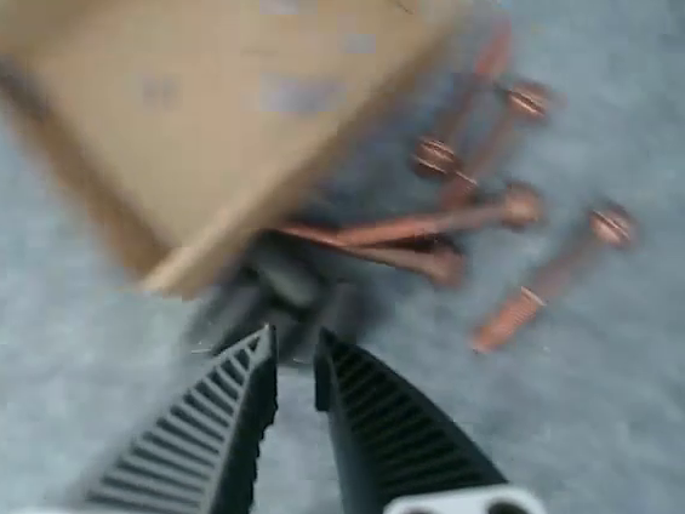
**Give me the range from the camera to the bolts at (483, 207). [centimeters] Answer in JSON.**
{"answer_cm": 21.5}

**distance camera the point at (507, 426)
[centimeters] Answer in JSON.**
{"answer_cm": 20.2}

**What is the direct line distance between the bolts at (483, 207) and the point at (507, 426) in centimeters? Answer in JSON.**
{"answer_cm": 8.3}

**Length of the straight line joining the point at (273, 477) and the point at (671, 142) in centimeters? Answer in JSON.**
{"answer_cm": 20.2}

